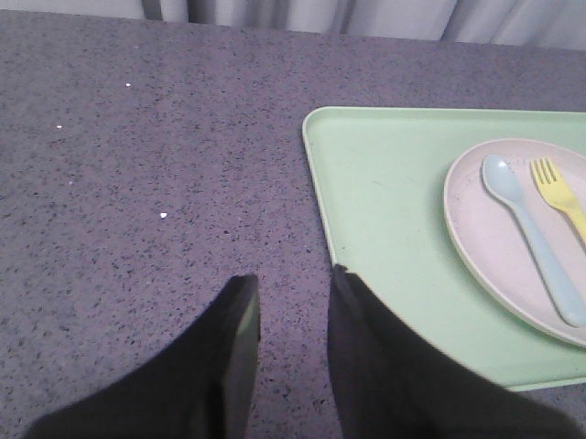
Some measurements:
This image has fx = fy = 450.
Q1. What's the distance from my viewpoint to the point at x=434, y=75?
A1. It's roughly 20.1 inches from the lens.

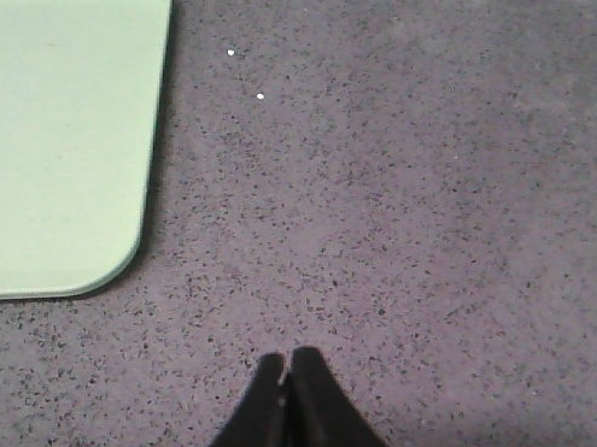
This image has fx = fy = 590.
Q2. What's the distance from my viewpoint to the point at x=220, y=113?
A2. It's roughly 14.5 inches from the lens.

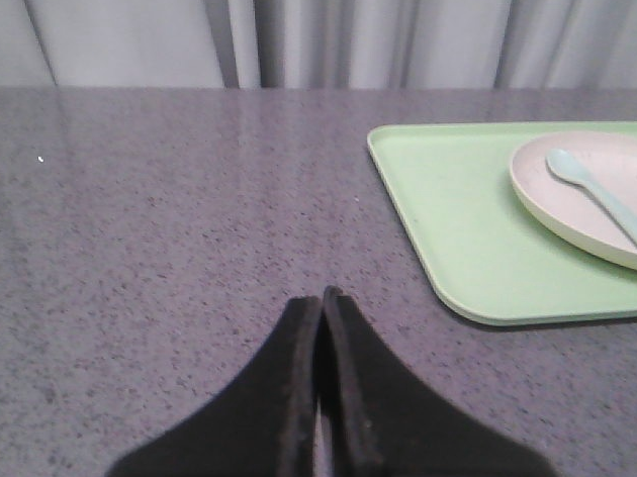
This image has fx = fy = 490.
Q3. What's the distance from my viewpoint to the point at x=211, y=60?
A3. It's roughly 23.1 inches from the lens.

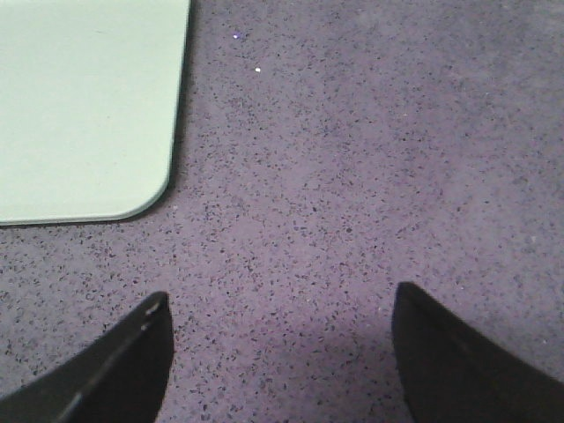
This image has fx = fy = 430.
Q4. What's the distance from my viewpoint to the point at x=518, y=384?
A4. It's roughly 2.7 inches from the lens.

